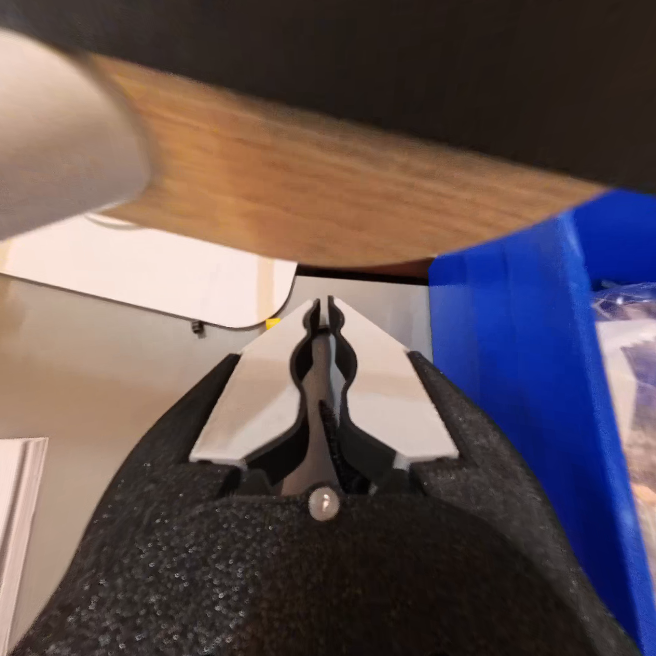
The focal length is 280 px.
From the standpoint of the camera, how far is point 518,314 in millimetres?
85

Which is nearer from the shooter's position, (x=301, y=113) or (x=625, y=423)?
(x=301, y=113)

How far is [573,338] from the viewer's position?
0.211 feet

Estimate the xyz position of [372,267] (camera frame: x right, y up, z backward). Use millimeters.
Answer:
(28, 38, -174)

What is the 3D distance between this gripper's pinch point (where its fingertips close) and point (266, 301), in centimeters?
3.6

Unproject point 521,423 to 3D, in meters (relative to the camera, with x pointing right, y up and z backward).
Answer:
(0.058, -0.029, -0.083)

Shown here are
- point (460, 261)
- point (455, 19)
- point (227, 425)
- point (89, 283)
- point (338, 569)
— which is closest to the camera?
point (455, 19)

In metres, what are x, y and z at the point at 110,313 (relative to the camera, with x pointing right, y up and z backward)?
(-0.122, 0.008, -0.155)

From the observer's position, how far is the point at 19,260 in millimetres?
154

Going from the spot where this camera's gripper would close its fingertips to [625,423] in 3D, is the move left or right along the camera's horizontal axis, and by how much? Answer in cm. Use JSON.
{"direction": "right", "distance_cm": 9.3}

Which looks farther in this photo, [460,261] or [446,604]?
[460,261]

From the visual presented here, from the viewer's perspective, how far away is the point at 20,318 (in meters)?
0.150

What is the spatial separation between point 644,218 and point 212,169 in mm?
189

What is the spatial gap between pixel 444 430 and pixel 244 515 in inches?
1.93

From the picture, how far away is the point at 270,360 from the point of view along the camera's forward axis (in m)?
0.092

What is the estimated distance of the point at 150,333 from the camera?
154 millimetres

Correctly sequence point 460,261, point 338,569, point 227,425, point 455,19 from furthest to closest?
point 460,261
point 227,425
point 338,569
point 455,19

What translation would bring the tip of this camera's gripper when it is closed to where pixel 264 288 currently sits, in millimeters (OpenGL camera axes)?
(-36, 8, -9)

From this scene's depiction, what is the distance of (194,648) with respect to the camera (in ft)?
0.121

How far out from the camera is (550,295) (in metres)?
0.071

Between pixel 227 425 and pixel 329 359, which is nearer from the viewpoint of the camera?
pixel 227 425

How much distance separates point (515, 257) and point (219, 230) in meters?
0.089

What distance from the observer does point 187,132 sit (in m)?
0.031

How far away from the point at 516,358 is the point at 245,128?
93 mm

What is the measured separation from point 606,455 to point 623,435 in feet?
0.148

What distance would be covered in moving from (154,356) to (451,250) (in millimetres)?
162
